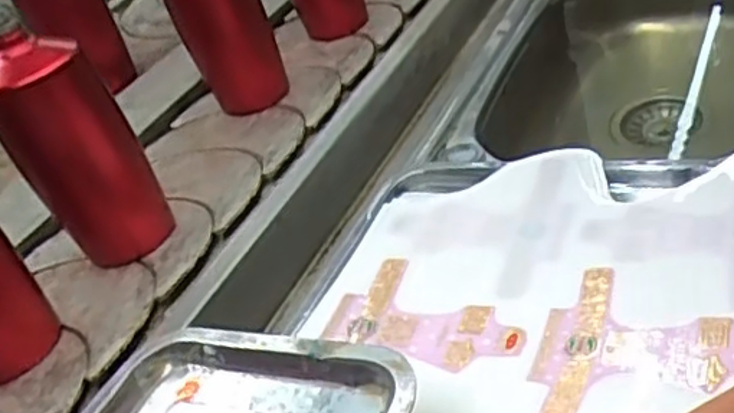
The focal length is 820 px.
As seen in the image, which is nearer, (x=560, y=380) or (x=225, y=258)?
(x=560, y=380)

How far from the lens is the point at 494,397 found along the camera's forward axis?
48.8cm

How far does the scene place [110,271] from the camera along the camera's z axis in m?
0.723

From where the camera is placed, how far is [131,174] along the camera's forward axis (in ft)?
2.358

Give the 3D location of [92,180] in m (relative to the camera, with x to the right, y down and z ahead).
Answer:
(-0.213, -0.021, 0.701)

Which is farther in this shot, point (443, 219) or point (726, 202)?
point (443, 219)

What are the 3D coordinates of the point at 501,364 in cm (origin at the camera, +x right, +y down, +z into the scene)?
(8.4, 9.9, 50.4)

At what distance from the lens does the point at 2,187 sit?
34.66 inches

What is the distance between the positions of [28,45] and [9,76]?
0.027m

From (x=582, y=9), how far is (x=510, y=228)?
43.7 cm

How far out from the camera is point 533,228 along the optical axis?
60.0 centimetres

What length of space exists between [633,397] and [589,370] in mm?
40

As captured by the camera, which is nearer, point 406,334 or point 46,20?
point 406,334

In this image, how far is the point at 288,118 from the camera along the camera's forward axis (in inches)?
33.69

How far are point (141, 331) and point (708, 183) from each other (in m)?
0.429

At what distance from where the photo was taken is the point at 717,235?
0.522 m

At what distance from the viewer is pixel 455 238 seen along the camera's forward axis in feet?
2.050

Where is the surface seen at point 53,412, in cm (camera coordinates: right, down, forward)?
(-20.2, 13.6, 59.1)

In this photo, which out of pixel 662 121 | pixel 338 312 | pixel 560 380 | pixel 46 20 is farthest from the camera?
pixel 46 20

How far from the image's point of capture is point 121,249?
0.737m

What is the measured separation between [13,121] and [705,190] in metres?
0.512

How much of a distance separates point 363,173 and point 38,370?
322mm

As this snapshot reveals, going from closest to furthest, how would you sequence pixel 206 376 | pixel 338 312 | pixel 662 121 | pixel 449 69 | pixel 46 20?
pixel 206 376 < pixel 338 312 < pixel 662 121 < pixel 449 69 < pixel 46 20
